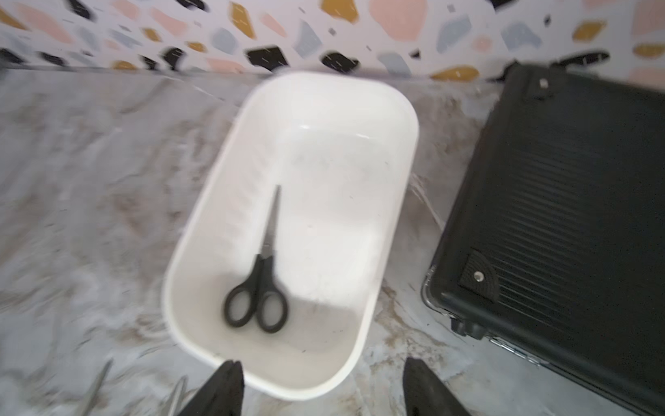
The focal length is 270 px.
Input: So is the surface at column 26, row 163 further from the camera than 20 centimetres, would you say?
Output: Yep
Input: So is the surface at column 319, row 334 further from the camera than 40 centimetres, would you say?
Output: Nope
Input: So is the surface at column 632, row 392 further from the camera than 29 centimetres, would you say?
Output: Nope
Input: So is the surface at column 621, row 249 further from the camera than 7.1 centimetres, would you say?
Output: Yep
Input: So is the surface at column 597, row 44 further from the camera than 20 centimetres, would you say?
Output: Yep
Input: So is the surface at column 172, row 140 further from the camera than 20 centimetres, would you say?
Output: Yep
